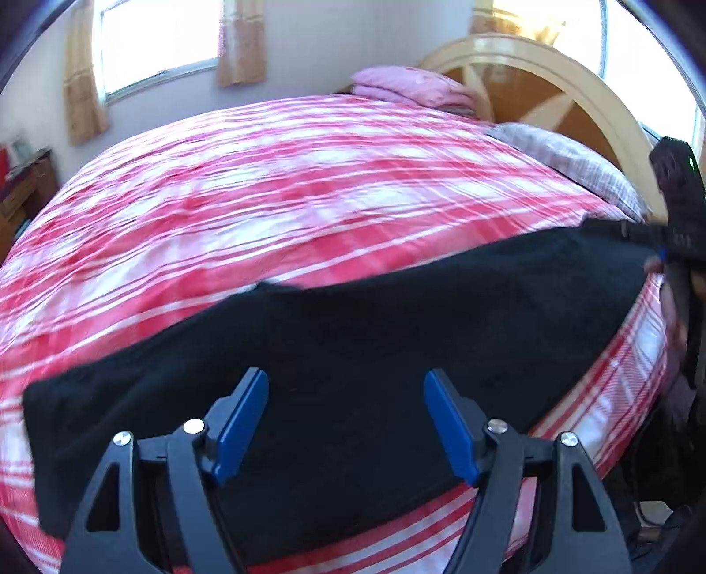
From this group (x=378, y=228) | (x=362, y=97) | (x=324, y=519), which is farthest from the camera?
(x=362, y=97)

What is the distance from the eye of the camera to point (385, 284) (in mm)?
182

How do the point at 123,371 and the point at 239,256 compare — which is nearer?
the point at 123,371

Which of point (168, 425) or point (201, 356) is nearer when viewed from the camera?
point (168, 425)

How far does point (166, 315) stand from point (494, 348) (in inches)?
9.59

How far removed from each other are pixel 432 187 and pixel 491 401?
0.302 m

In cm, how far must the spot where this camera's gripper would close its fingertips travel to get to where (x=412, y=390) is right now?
4.7

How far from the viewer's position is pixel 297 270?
22.2cm

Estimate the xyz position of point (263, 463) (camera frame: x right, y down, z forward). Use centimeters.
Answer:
(-4.3, 8.5, 11.9)

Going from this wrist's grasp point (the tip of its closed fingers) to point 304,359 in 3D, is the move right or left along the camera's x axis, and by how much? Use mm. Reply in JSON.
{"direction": "left", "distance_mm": 24}

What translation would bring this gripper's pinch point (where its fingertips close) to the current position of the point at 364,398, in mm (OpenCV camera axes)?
(11, 20, 15)

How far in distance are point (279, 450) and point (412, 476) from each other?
72 millimetres

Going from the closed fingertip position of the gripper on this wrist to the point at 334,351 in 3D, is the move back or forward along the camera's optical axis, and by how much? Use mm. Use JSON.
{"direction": "forward", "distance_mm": 30}

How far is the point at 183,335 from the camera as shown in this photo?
0.147 metres

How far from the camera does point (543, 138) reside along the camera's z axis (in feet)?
1.889

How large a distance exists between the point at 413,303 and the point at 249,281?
0.128 m

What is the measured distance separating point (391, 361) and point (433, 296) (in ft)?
0.187

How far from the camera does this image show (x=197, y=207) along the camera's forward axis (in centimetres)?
28.9

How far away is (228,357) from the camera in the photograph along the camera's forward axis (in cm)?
14.8

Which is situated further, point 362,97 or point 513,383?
point 362,97

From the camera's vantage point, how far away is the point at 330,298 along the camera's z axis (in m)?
0.173

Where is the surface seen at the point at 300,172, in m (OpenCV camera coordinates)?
(-0.065, -0.186, 0.358)

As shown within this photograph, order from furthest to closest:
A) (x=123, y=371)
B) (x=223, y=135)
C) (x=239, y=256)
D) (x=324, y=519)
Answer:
(x=223, y=135)
(x=239, y=256)
(x=123, y=371)
(x=324, y=519)

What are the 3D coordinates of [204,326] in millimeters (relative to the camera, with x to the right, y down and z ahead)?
(-88, 16, 153)

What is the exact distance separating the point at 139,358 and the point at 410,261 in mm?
222

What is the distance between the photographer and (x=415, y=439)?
0.131 m

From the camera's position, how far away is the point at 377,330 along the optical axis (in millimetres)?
169
